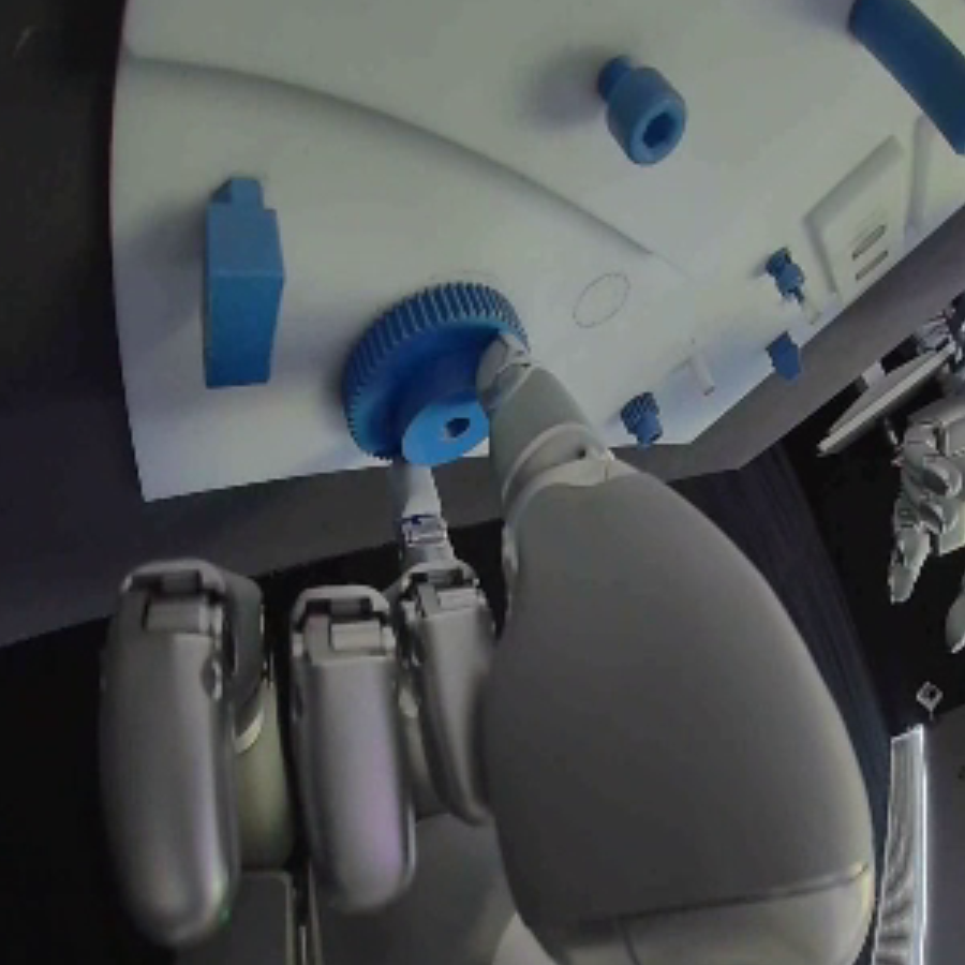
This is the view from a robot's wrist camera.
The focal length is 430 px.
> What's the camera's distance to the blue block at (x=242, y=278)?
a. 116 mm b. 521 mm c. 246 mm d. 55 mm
d. 55 mm
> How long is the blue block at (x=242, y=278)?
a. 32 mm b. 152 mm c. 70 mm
a. 32 mm
